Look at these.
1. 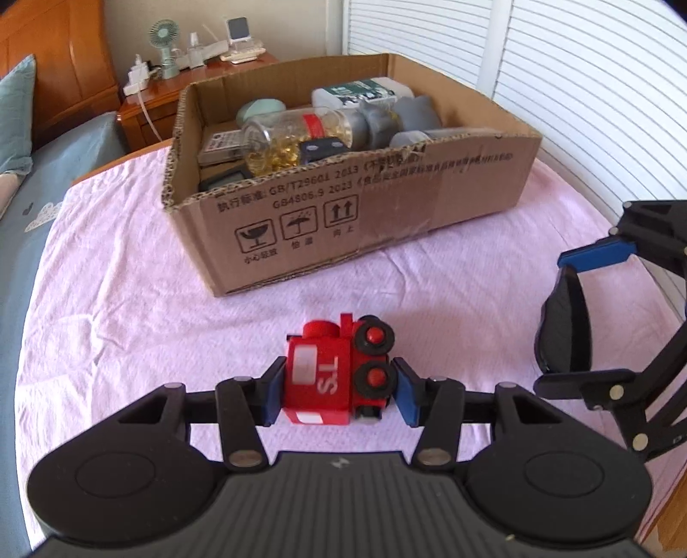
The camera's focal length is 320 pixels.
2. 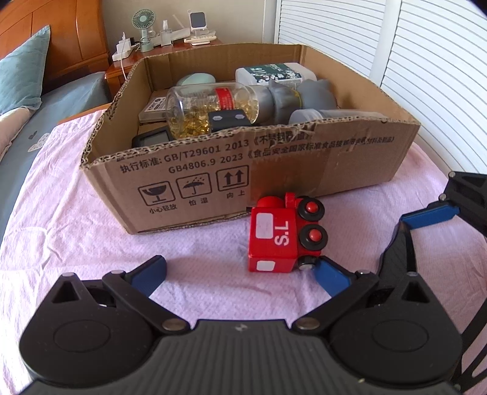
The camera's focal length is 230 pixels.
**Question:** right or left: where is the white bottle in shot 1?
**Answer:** left

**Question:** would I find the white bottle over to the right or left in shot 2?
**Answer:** left

